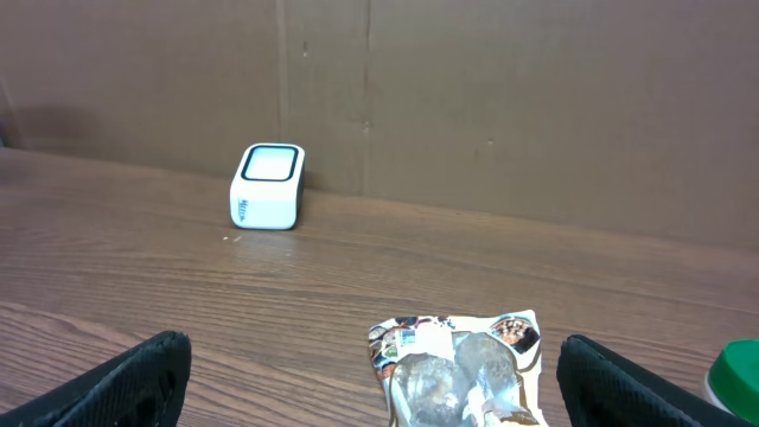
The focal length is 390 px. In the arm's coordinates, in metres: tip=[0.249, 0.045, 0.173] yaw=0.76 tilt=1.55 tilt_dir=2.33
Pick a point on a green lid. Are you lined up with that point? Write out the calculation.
Green lid: pixel (733, 374)
Spot straight below the gripper: below the image
Error right in the image ≈ 0.224 m
Error up in the image ≈ 0.099 m
Image right, in the arm's axes = (cos(yaw), sin(yaw)) = (cos(0.76), sin(0.76)) = (0.725, 0.689)
Image up, in the arm's axes = (-sin(yaw), cos(yaw)) = (-0.689, 0.725)
Move = error right × image right + error up × image up = 0.224 × (0.725, 0.689) + 0.099 × (-0.689, 0.725) = (0.094, 0.226) m
Goal = tip + move = (0.249, 0.045) + (0.094, 0.226) = (0.343, 0.271) m
Distance to move = √(0.094² + 0.226²) = 0.245 m
Lined up (within 0.02 m)? 0.245 ≥ 0.02, so no
